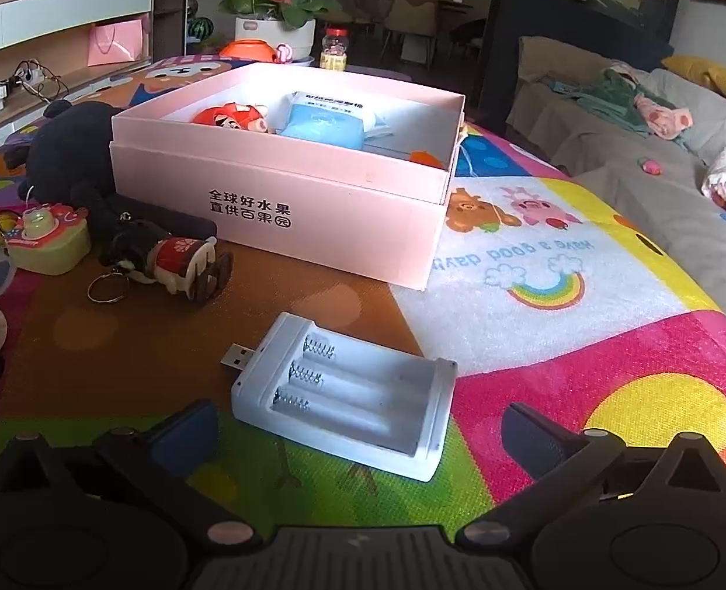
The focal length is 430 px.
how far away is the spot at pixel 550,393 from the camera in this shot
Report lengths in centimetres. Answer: around 18.1 cm
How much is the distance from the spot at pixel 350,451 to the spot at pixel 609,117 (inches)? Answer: around 56.5 in
